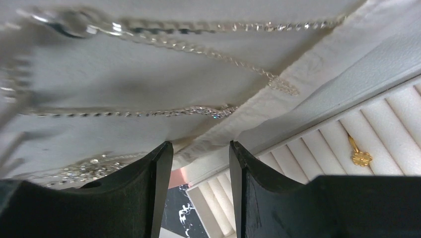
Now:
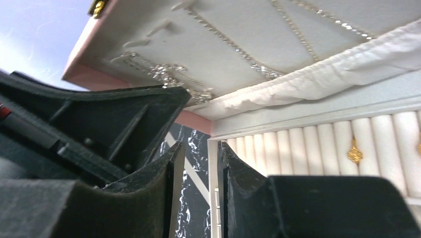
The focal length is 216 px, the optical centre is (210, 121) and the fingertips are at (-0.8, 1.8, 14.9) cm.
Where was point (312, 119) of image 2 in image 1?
[292, 132]
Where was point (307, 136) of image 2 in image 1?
[294, 151]
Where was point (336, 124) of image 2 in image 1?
[323, 128]
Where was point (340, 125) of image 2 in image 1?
[329, 128]
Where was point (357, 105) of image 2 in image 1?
[339, 101]
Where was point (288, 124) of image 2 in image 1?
[267, 146]
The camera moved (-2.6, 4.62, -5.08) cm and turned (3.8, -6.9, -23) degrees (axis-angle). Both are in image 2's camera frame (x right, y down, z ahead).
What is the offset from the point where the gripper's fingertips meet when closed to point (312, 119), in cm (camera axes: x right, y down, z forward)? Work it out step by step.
Match in image 1: (292, 132)
Lens distortion: small
Without the rotation = (292, 132) rotated by (-3.8, 6.9, 23) degrees = (309, 186)
Shift in y = 186 - 119 = 67 px
Pixels from centre = 186 - 121 = 65 px
Depth = (focal length × move down - pixels from centre × move ahead) / shift = (216 × 4.62 - 65 × (-5.08)) / 67 = (997.92 - (-330.2)) / 67 = 1328.12 / 67 = 19.8 cm
Right of the camera = (x - centre x) × depth / focal length = (312 - 210) × 19.8 / 216 = 9.4 cm
Down from the camera = (y - centre y) × depth / focal length = (119 - 121) × 19.8 / 216 = -0.2 cm
Offset = (right, down, depth) - fingertips = (9.4, -0.2, 19.8) - (-0.8, 1.8, 14.9) = (10.2, -2.0, 4.9) cm
Between the fingers? no
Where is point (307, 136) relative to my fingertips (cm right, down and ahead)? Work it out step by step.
Match in image 1: (294, 151)
Lens distortion: small
Without the rotation = (294, 151) rotated by (-3.8, 6.9, 23) degrees = (303, 206)
Shift in y = 206 - 136 = 70 px
Pixels from centre = 206 - 121 = 85 px
Depth = (focal length × move down - pixels from centre × move ahead) / shift = (216 × 4.62 - 85 × (-5.08)) / 70 = (997.92 - (-431.8)) / 70 = 1429.72 / 70 = 20.4 cm
Right of the camera = (x - centre x) × depth / focal length = (307 - 210) × 20.4 / 216 = 9.2 cm
Down from the camera = (y - centre y) × depth / focal length = (136 - 121) × 20.4 / 216 = 1.4 cm
Offset = (right, down, depth) - fingertips = (9.2, 1.4, 20.4) - (-0.8, 1.8, 14.9) = (10.0, -0.4, 5.5) cm
Between the fingers? no
